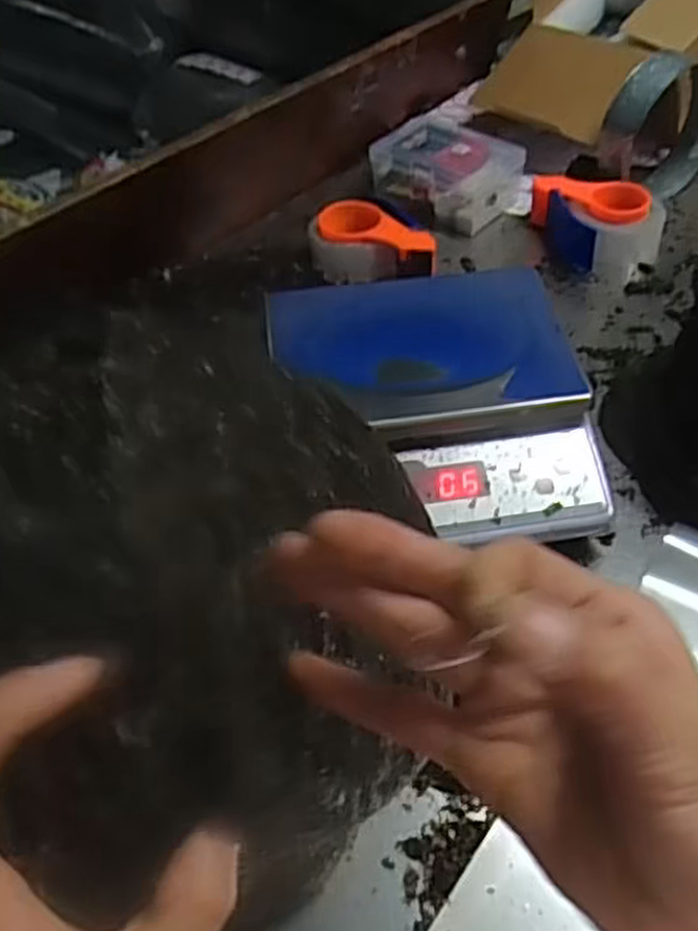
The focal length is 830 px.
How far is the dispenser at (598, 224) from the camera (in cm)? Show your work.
Endpoints: (529, 220), (666, 220)
Physical size ≈ 17.5 cm
Size in the image = 666 − 529 = 137 px
Depth = focal length × physical size / size in the image = 830 × 17.5 / 137 = 106.0 cm
